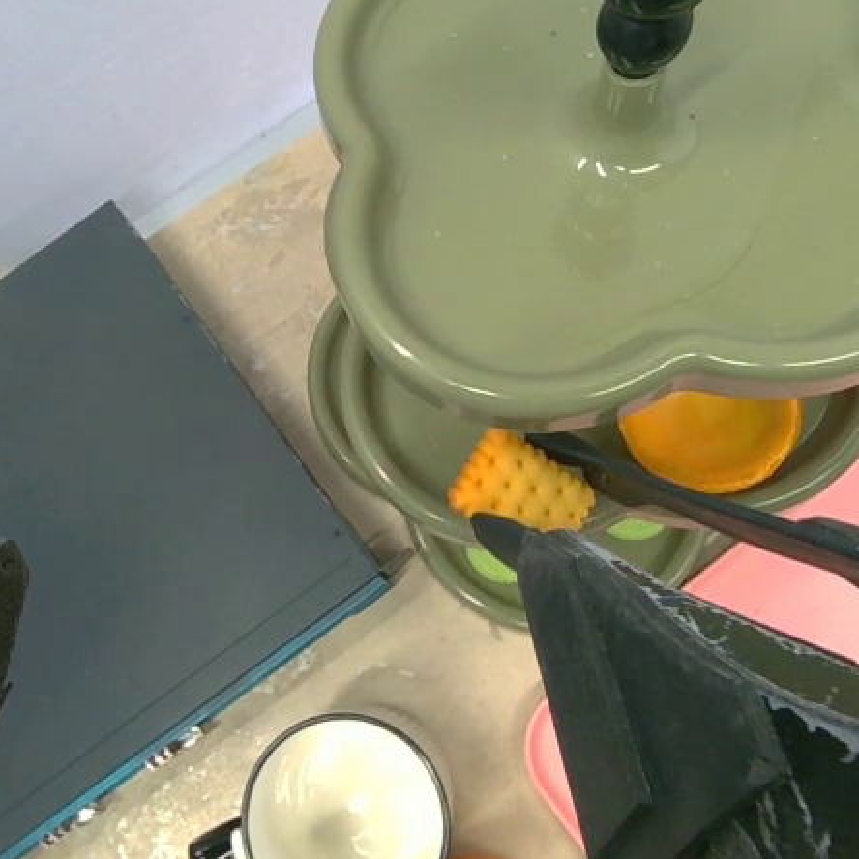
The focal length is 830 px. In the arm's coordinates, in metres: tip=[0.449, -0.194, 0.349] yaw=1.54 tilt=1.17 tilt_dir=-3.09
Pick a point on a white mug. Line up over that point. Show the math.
White mug: at (349, 788)
Going straight down, the gripper lands at: (423, 649)
Offset right in the picture ≈ -0.028 m
Offset up in the picture ≈ -0.063 m
Picture right, in the arm's axes = (cos(yaw), sin(yaw)) = (cos(1.54), sin(1.54)) = (0.031, 1.000)
Picture up, in the arm's axes = (-sin(yaw), cos(yaw)) = (-1.000, 0.031)
Move = offset right × picture right + offset up × picture up = -0.028 × (0.031, 1.000) + (-0.063) × (-1.000, 0.031) = (0.062, -0.030) m
Goal = tip + move = (0.449, -0.194) + (0.062, -0.030) = (0.511, -0.224) m
Length of the move = √(0.062² + (-0.030)²) = 0.069 m
Lined up before moving (within 0.02 m)? 0.069 ≥ 0.02, so no
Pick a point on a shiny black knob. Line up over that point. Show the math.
Shiny black knob: at (656, 4)
Going straight down, the gripper lands at: (423, 649)
Offset right in the picture ≈ 0.081 m
Offset up in the picture ≈ 0.128 m
Picture right, in the arm's axes = (cos(yaw), sin(yaw)) = (cos(1.54), sin(1.54)) = (0.031, 1.000)
Picture up, in the arm's axes = (-sin(yaw), cos(yaw)) = (-1.000, 0.031)
Move = offset right × picture right + offset up × picture up = 0.081 × (0.031, 1.000) + 0.128 × (-1.000, 0.031) = (-0.125, 0.085) m
Goal = tip + move = (0.449, -0.194) + (-0.125, 0.085) = (0.324, -0.109) m
Length of the move = √((-0.125)² + 0.085²) = 0.151 m
Lined up before moving (within 0.02 m)? 0.151 ≥ 0.02, so no
